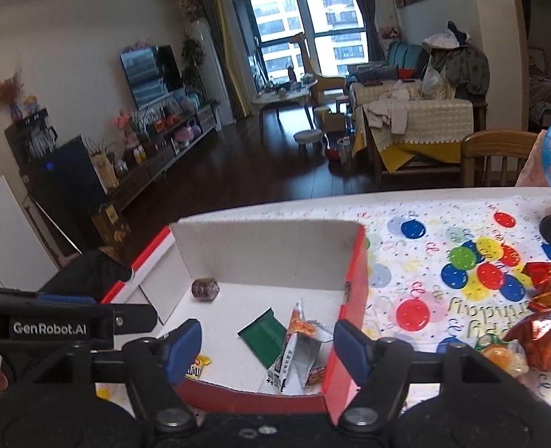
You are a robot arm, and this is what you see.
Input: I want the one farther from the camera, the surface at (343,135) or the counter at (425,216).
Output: The surface at (343,135)
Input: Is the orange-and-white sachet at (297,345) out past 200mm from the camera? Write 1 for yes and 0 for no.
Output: 1
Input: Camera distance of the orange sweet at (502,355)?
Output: 235mm
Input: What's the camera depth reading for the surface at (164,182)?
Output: 3185mm
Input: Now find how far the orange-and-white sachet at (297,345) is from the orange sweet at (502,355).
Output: 210mm
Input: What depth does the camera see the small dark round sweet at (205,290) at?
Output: 442mm
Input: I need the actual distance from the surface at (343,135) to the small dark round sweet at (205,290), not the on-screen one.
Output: 2598mm
